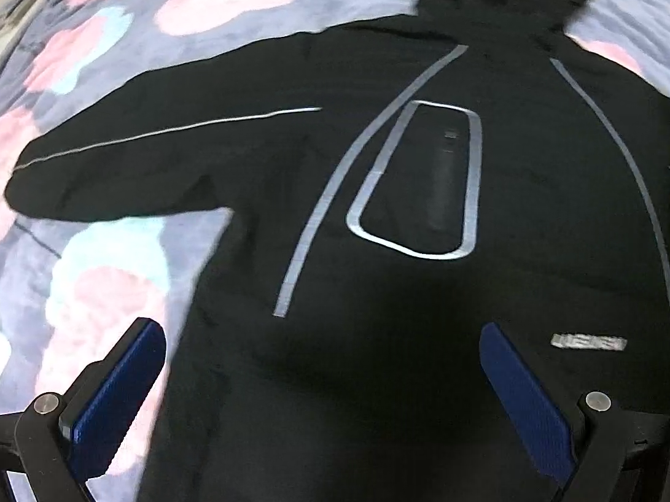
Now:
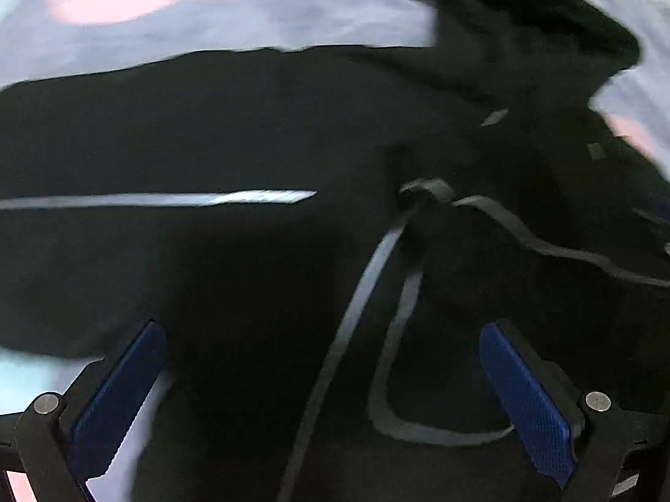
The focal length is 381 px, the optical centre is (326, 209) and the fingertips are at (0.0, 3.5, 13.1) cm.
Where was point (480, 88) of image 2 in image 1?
[446, 33]
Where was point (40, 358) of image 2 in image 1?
[162, 217]
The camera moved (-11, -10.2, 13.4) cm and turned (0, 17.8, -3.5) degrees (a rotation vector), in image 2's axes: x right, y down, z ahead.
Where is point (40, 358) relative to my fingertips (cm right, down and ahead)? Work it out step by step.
In image 1: (162, 217)
Lens distortion: too large to triangulate
Depth by eye ≈ 18.1 cm
Right of the camera ≈ -18.6 cm
Down from the camera ≈ 9.7 cm
From the fingertips = (right, down, depth) - fingertips = (-18.6, 9.7, 18.1) - (0.0, 3.5, 13.1) = (-18.6, 6.2, 5.0) cm
Between the fingers? no
